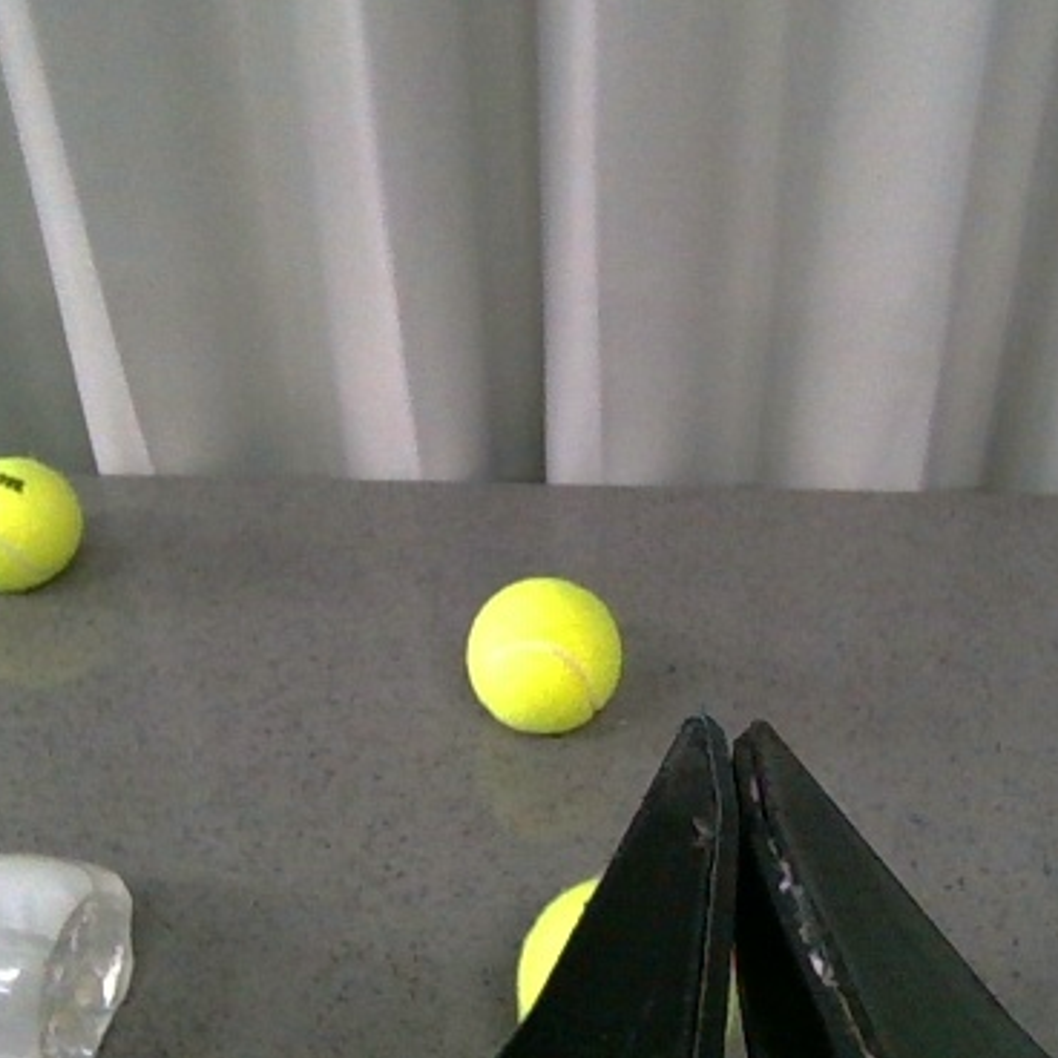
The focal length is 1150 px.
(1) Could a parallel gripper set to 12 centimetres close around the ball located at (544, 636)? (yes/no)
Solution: Yes.
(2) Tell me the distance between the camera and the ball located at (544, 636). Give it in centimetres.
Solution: 47.9 centimetres.
